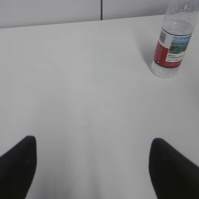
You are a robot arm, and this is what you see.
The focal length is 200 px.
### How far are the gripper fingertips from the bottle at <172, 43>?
367 mm

